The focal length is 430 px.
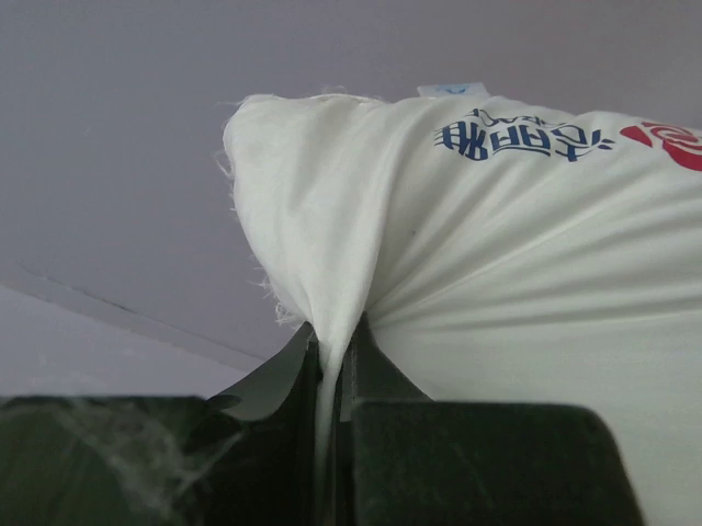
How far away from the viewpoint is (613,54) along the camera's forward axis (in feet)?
1.652

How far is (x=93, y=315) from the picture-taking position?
1.730 ft

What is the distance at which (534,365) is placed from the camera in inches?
6.30

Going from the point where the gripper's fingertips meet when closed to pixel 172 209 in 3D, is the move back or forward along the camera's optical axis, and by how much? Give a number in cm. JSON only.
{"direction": "forward", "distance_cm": 32.8}

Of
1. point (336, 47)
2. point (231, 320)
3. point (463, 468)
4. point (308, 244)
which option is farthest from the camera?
point (231, 320)

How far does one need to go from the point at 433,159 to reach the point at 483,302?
59mm

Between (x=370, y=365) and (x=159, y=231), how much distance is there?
459 mm

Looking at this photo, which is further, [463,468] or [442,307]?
[442,307]

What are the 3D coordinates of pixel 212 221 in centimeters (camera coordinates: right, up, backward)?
(-16.6, 5.5, -49.9)

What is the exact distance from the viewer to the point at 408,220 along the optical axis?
0.525 feet

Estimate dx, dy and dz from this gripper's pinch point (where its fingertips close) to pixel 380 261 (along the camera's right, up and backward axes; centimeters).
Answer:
(1.6, 2.1, -0.4)

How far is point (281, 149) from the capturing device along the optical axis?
0.161 meters

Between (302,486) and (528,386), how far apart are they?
11.8 centimetres

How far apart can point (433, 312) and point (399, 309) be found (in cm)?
1.4

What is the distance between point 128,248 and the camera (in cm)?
49.0

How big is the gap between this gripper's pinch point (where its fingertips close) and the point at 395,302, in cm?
2.5

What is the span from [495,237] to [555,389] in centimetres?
6.1

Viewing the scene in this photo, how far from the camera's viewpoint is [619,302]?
16.6 cm

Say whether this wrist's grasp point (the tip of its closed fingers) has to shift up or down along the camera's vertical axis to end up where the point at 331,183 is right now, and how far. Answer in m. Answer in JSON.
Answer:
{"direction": "up", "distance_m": 0.049}

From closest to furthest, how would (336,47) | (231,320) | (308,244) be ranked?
(308,244) < (336,47) < (231,320)

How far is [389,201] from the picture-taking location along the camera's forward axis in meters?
0.155

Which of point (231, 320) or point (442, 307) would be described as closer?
point (442, 307)

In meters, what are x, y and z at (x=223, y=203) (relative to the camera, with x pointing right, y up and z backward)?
(-0.151, 0.075, -0.490)

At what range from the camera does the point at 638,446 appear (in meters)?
0.151

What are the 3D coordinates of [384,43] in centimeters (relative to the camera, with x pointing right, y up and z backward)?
(2.9, 22.7, -42.9)

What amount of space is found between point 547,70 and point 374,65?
8.31 inches

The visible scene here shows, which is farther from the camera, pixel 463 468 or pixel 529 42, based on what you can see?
pixel 529 42
